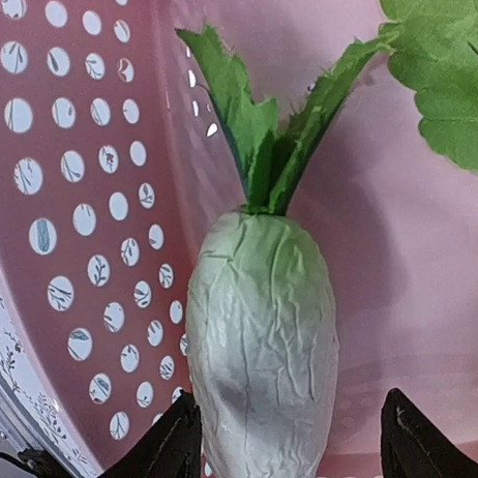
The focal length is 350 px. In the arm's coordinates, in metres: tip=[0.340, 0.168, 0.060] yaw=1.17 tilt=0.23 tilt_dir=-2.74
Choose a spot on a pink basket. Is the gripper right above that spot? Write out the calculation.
Pink basket: at (102, 172)
Where the gripper would land: (289, 407)
Offset right in the image: about -0.057 m
Offset up in the image: about 0.067 m
Image right, in the arm's axes = (cos(yaw), sin(yaw)) = (cos(1.17), sin(1.17)) = (0.390, 0.921)
Image up, in the arm's axes = (-sin(yaw), cos(yaw)) = (-0.921, 0.390)
Move = offset right * image right + offset up * image up = -0.057 * (0.390, 0.921) + 0.067 * (-0.921, 0.390) = (-0.084, -0.026) m
Target = tip + move = (0.340, 0.168) + (-0.084, -0.026) = (0.256, 0.142) m
Length of the move = sqrt((-0.084)^2 + (-0.026)^2) = 0.088 m
Lined up (within 0.02 m)? 0.088 >= 0.02, so no
